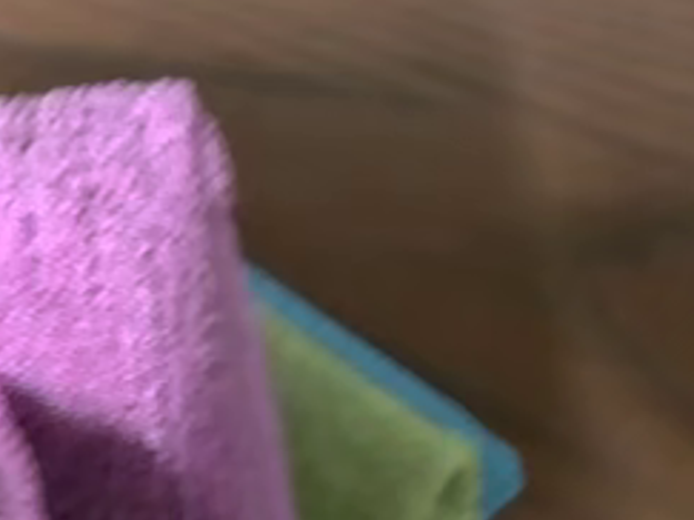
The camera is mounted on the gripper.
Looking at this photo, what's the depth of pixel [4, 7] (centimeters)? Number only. 28.6
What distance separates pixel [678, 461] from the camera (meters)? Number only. 0.217
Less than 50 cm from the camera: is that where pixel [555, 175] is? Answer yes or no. Yes
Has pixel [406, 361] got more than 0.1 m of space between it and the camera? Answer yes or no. Yes
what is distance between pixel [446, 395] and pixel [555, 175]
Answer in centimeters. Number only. 6.4
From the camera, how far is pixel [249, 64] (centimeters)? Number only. 26.6
